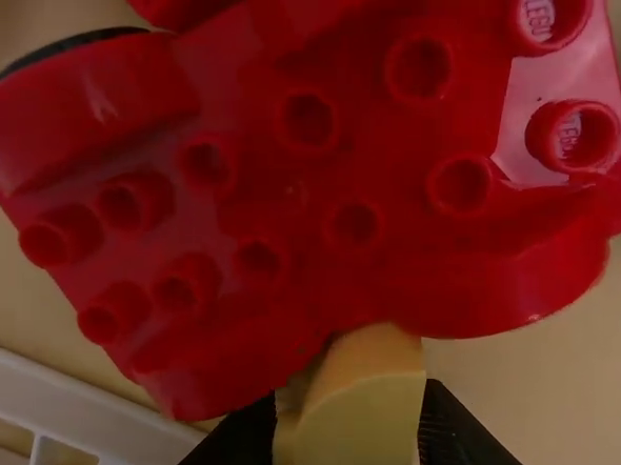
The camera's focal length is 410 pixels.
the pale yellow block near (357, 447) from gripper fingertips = 0.03 m
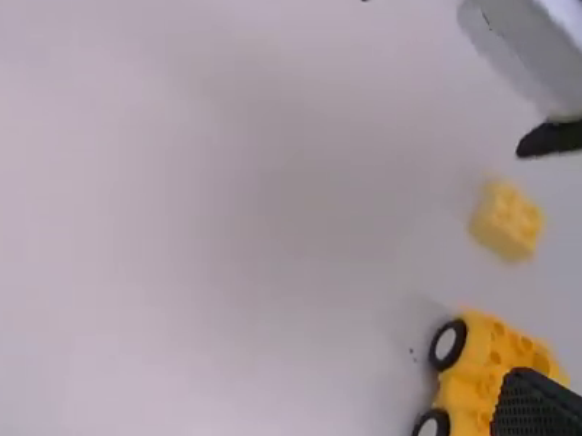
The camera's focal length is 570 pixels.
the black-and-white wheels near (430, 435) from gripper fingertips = 0.20 m
